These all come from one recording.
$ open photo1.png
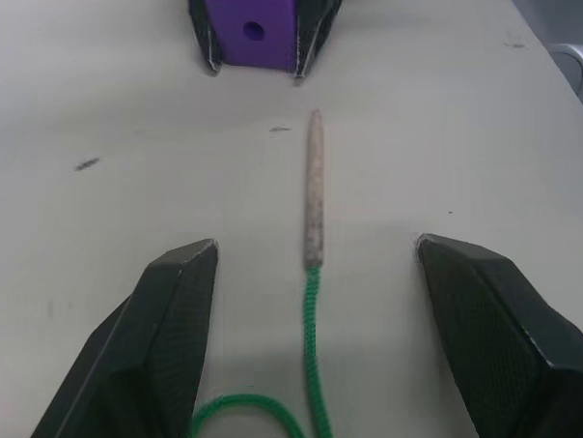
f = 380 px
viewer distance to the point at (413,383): 8.2 centimetres
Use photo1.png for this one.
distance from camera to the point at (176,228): 10.2 centimetres
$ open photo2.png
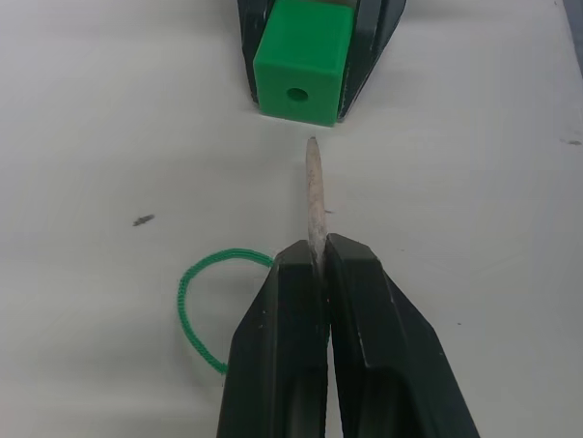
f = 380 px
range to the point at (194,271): 12.3 centimetres
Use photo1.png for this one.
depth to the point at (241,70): 13.6 centimetres
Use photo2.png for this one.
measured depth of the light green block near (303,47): 12.2 centimetres
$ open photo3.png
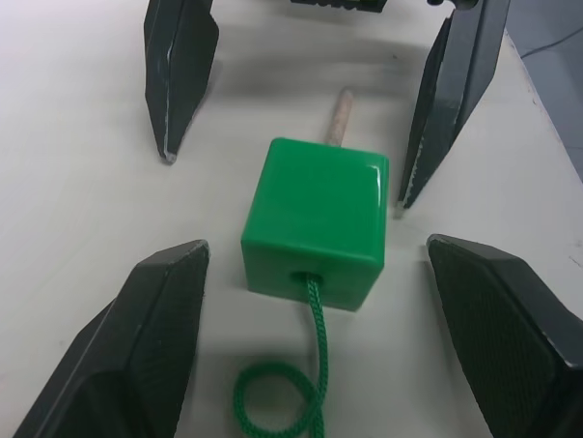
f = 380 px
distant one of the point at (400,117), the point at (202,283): the point at (400,117)
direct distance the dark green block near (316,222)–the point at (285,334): 3.1 centimetres
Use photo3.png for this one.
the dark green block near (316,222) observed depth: 8.2 centimetres
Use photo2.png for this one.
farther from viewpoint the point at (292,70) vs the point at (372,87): the point at (372,87)
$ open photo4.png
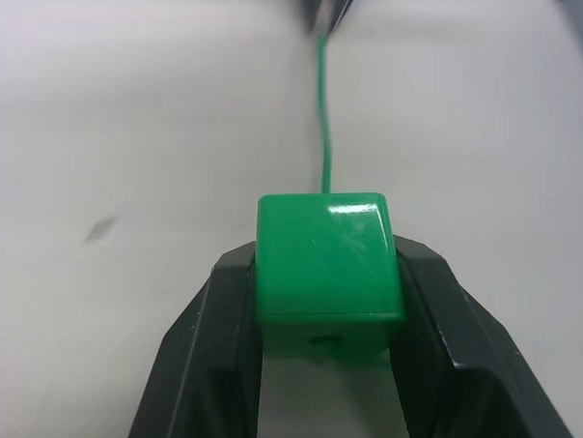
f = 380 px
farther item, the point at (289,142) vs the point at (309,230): the point at (289,142)
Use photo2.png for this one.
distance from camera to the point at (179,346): 11.5 centimetres
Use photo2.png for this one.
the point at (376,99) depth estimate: 14.3 centimetres
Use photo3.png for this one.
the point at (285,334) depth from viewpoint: 9.4 centimetres
